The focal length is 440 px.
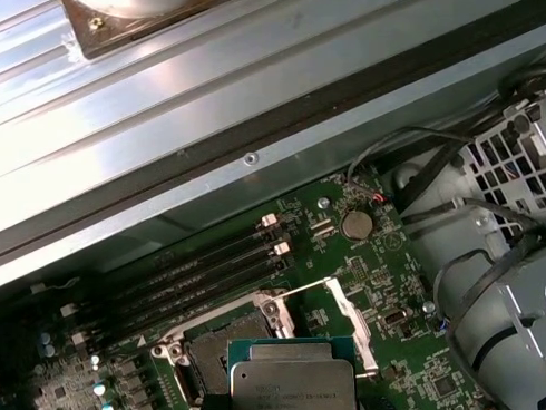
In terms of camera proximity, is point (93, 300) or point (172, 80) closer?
point (93, 300)

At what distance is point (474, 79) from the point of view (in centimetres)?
18.5

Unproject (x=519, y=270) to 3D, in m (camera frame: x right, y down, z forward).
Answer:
(0.125, 0.033, 0.223)

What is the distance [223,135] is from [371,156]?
0.583ft

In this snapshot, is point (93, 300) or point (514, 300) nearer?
point (514, 300)

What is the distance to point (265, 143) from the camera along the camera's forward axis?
16.3cm

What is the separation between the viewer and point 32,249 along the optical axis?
16.3 cm

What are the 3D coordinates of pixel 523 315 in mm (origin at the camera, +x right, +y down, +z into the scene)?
(125, 56, 220)

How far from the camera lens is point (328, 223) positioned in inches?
12.16

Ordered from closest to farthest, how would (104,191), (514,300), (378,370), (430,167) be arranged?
(104,191)
(514,300)
(378,370)
(430,167)

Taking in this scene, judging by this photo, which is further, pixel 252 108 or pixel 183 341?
pixel 252 108

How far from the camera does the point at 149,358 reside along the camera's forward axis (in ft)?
0.974

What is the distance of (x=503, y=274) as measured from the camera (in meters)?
0.230

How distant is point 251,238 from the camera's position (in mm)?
304

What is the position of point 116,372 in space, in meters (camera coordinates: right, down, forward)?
(-0.108, 0.116, 0.295)

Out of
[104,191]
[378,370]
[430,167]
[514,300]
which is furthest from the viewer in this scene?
[430,167]

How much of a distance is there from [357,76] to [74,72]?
0.248 m

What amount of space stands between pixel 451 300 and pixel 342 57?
19.2 cm

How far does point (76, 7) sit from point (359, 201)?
0.255 m

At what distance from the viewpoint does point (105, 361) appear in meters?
0.297

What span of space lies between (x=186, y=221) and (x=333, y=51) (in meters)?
0.170

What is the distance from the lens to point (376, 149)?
0.310m

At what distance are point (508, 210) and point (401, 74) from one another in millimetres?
162
